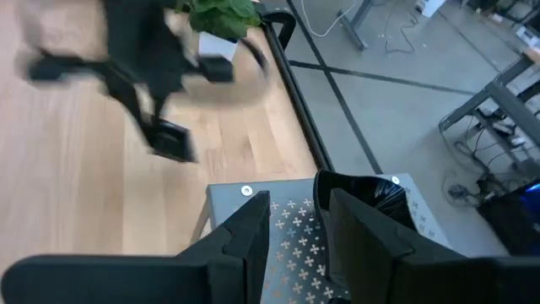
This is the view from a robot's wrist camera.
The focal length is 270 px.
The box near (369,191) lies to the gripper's right.
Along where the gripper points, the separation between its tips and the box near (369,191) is 0.11 m.
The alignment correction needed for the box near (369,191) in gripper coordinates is 0.07 m to the right and 0.05 m down.
